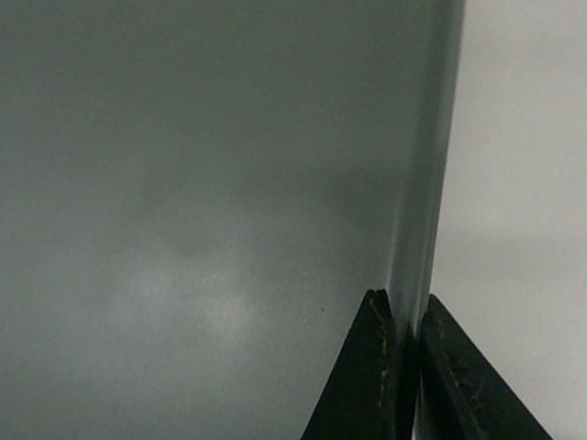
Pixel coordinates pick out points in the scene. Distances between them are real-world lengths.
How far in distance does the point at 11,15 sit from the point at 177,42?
0.176 ft

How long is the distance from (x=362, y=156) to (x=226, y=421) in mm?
56

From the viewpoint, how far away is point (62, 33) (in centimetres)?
14.8

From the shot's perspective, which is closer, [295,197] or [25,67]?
[295,197]

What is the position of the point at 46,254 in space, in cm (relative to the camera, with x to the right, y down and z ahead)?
(-5.4, 0.7, 13.6)

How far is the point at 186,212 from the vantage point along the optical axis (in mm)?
125

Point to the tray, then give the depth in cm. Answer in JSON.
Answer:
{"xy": [151, 108], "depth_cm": 13.3}

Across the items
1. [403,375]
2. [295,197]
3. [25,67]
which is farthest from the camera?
[25,67]

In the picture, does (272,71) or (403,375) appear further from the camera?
(272,71)

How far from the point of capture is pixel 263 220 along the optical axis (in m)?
0.118

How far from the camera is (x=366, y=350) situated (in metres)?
0.083

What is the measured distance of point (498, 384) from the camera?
7.7 cm

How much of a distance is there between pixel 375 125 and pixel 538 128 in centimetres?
15.1

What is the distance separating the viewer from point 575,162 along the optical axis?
0.228 m

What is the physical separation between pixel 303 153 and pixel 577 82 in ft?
0.567

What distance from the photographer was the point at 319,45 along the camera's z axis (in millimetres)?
121

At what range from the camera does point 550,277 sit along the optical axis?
0.220 m

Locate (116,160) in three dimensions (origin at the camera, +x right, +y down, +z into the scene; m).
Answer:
(-0.039, -0.013, 0.134)
